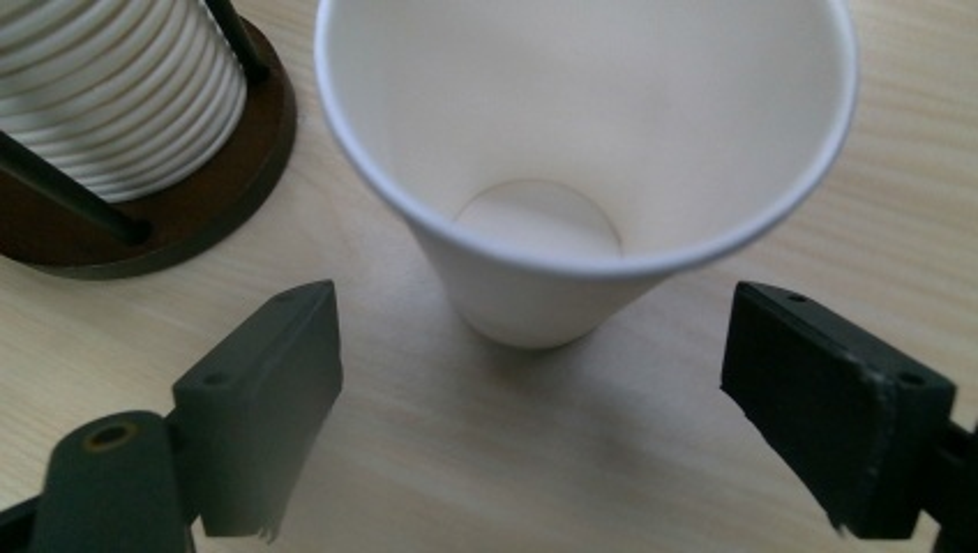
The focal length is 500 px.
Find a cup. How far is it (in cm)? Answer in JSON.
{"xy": [589, 139], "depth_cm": 13.6}
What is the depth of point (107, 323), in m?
0.147
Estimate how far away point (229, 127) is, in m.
0.154
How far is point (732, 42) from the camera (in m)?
0.088
